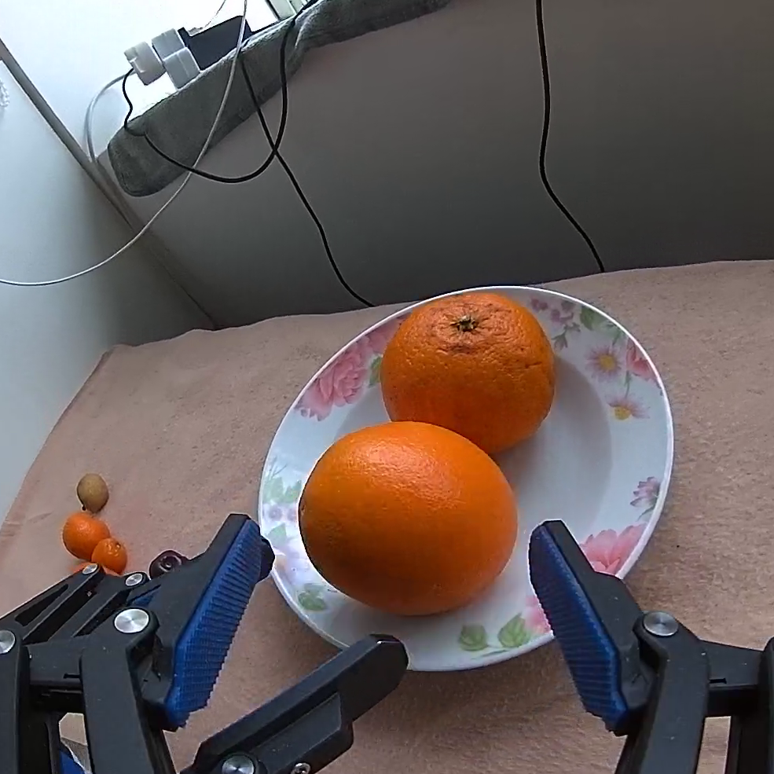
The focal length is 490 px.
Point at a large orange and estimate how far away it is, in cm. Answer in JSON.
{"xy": [467, 364], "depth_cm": 17.5}
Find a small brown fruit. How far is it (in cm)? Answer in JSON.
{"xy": [93, 492], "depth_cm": 32.1}
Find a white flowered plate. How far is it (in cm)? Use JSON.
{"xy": [594, 470], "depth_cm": 17.4}
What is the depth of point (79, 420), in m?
0.436
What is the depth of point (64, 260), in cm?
45.0
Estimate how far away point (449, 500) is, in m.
0.135
